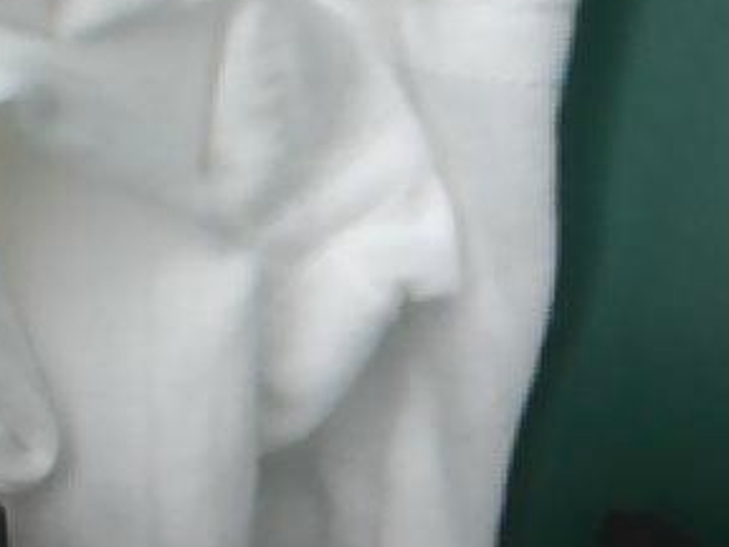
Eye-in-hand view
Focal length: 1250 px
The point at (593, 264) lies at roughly 126 mm from the camera.
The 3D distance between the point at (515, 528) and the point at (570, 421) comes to 13 mm.
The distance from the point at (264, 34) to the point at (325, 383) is 35 mm.
